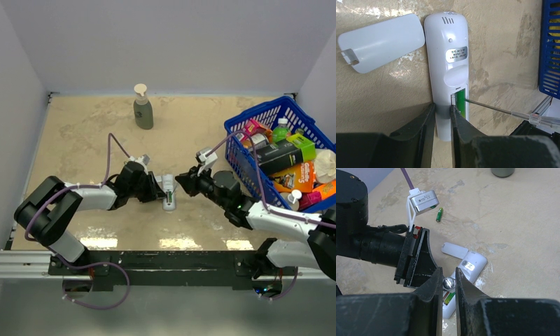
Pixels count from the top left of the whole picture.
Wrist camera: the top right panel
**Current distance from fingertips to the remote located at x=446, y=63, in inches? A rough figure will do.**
Looks like 2 inches.

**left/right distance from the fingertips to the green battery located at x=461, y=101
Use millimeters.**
Best guess: 21 millimeters right.

